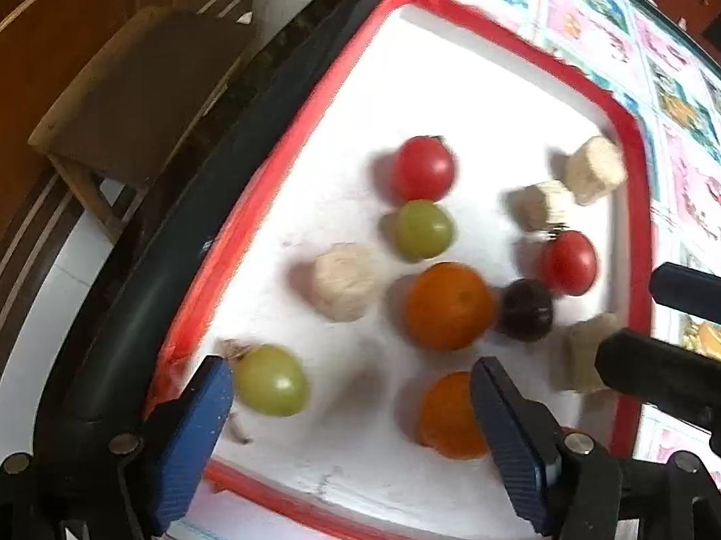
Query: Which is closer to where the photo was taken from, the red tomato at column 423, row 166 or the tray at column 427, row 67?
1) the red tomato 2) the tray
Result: 1)
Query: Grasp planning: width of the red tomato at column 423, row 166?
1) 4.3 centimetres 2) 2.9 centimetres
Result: 2)
